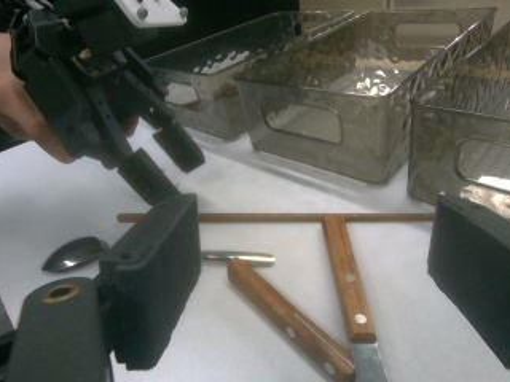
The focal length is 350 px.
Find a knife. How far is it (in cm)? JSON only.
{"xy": [329, 354], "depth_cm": 16.1}
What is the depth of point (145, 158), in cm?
22.9
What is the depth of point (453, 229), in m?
0.089
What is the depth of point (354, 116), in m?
0.252
